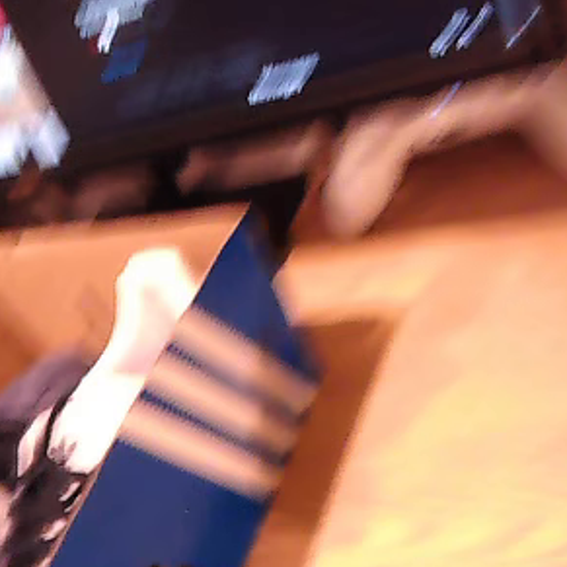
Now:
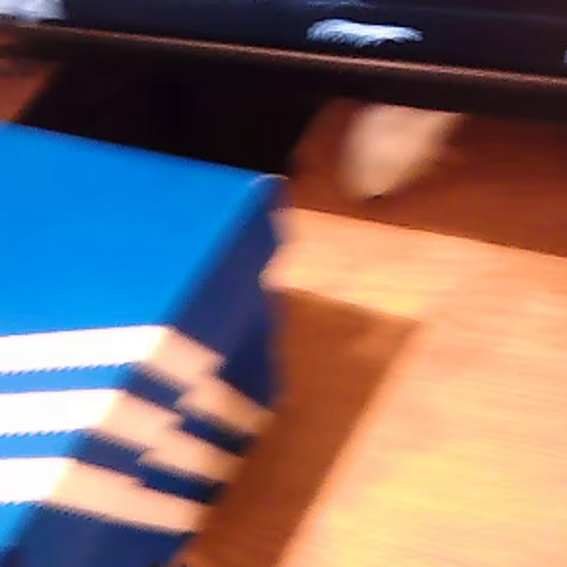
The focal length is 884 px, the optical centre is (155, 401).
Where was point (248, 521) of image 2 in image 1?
[307, 485]
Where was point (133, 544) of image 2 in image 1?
[207, 500]
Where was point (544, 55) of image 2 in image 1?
[417, 54]
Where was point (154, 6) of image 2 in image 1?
[139, 118]
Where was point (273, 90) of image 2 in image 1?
[240, 150]
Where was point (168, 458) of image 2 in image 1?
[219, 425]
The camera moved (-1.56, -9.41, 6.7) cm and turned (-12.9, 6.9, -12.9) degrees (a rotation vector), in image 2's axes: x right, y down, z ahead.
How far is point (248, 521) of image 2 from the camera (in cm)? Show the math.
Match in image 1: (307, 485)
Lens distortion: small
Corrected for the turn = (307, 485) rotated by (12.9, -6.9, 12.9) degrees = (200, 306)
Disparity in y = 306 - 521 = -215 px
Pixels from centre = 306 - 401 = -95 px
Depth = (focal length · move down - pixels from centre · move ahead) / disparity = (884 · (-9.41) - (-95) · 6.7) / (-215) = (-8318.44 - (-636.5)) / (-215) = -7681.94 / (-215) = 35.7 cm
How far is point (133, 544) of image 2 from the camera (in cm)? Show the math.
Match in image 1: (207, 500)
Lens distortion: small
Corrected for the turn = (207, 500) rotated by (12.9, -6.9, 12.9) degrees = (100, 299)
Disparity in y = 299 - 544 = -245 px
Pixels from centre = 299 - 401 = -102 px
Depth = (focal length · move down - pixels from centre · move ahead) / disparity = (884 · (-9.41) - (-102) · 6.7) / (-245) = (-8318.44 - (-683.4)) / (-245) = -7635.04 / (-245) = 31.2 cm
